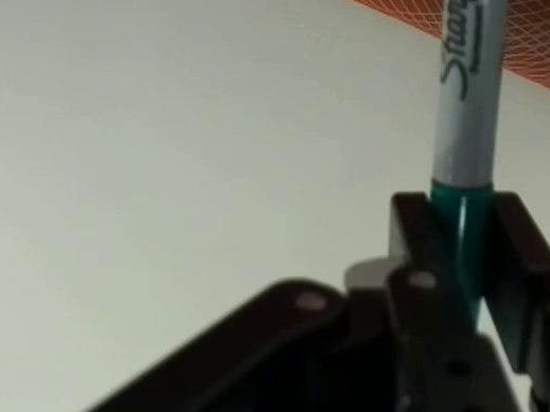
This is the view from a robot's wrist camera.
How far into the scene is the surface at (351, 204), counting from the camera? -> roughly 44.6 in
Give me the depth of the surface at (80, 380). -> roughly 42.1 in
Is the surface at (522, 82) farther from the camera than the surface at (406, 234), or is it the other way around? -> the surface at (522, 82)
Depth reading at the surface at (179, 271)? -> roughly 42.2 in
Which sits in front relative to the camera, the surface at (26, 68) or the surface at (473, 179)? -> the surface at (473, 179)
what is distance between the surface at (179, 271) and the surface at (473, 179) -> roughly 36.7 in
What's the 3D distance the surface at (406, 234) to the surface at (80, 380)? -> roughly 38.8 in
